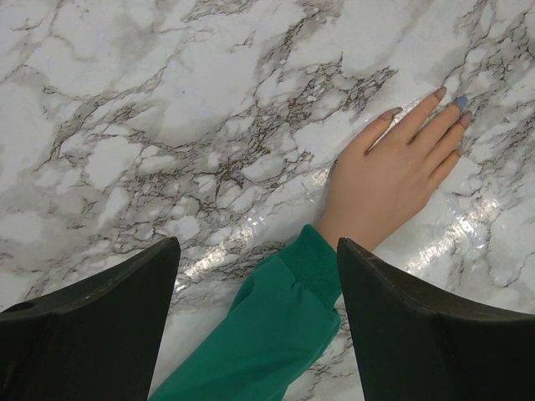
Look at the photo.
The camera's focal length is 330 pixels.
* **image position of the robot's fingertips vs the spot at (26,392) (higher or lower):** higher
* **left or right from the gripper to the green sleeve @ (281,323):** right
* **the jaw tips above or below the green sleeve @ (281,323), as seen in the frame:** above
